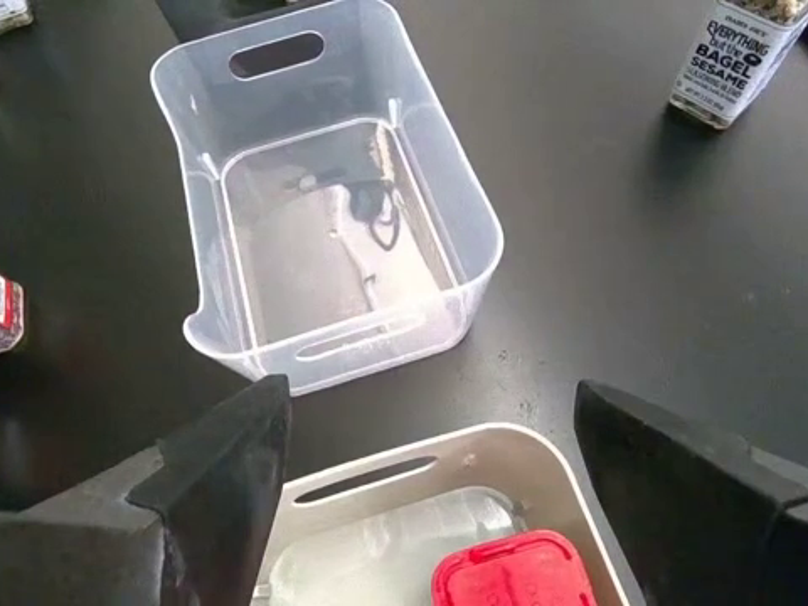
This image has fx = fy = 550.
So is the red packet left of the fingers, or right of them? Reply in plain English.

It's right for the red packet.

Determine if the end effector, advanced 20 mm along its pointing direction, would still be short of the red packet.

yes

